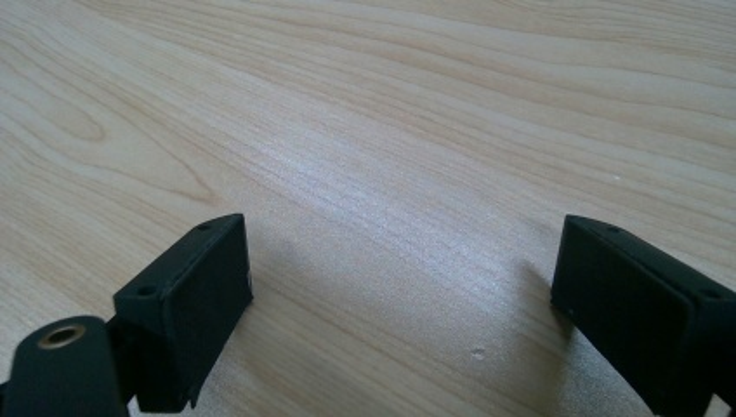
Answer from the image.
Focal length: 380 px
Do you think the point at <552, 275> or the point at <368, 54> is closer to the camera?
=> the point at <552, 275>
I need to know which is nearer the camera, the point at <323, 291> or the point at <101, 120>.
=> the point at <323, 291>
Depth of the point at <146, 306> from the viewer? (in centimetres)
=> about 5.9 cm
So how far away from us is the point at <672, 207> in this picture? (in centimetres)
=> about 11.3 cm
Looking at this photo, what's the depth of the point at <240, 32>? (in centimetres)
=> about 15.1 cm
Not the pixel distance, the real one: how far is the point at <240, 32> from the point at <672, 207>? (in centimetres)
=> about 16.5 cm
